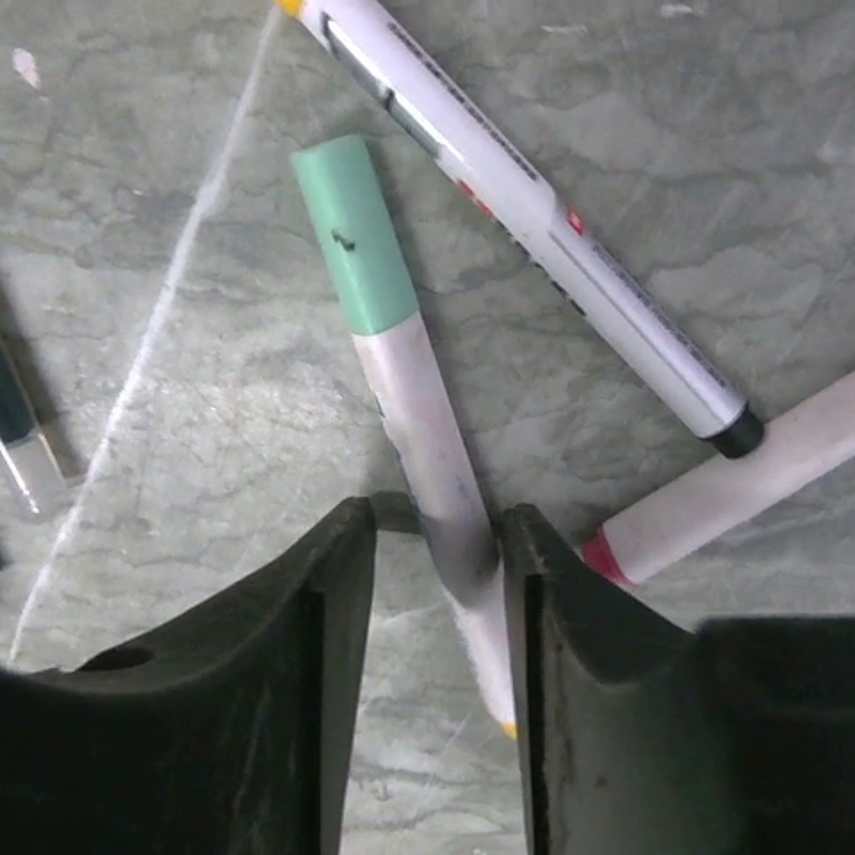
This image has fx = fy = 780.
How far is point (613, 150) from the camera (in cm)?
12.3
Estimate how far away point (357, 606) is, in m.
0.144
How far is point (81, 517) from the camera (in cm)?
16.0
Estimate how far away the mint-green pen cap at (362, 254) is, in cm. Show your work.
True size ≈ 3.0 cm
Opposite edges: (325, 143), (387, 329)
Size in the image = √((387 - 325)² + (329 - 143)²) = 196 px
Depth = focal length × true size / size in the image = 780 × 3.0 / 196 = 11.9 cm
